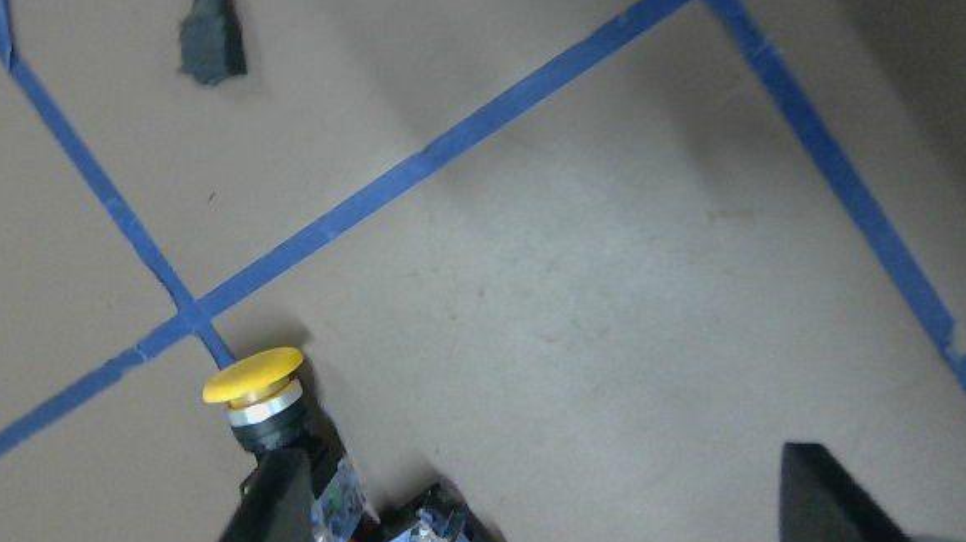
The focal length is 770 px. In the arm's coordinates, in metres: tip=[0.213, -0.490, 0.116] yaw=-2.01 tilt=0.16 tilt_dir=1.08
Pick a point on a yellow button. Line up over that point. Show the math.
Yellow button: at (261, 374)
Spot straight below the gripper: (569, 302)
Error right in the picture ≈ -0.112 m
Error up in the picture ≈ -0.023 m
Picture right, in the arm's axes = (cos(yaw), sin(yaw)) = (cos(-2.01), sin(-2.01)) = (-0.425, -0.905)
Picture up, in the arm's axes = (-sin(yaw), cos(yaw)) = (0.905, -0.425)
Move = error right × picture right + error up × picture up = -0.112 × (-0.425, -0.905) + (-0.023) × (0.905, -0.425) = (0.027, 0.111) m
Goal = tip + move = (0.213, -0.490) + (0.027, 0.111) = (0.240, -0.379) m
Distance to move = √(0.027² + 0.111²) = 0.114 m
Lined up before moving (within 0.02 m)? 0.114 ≥ 0.02, so no
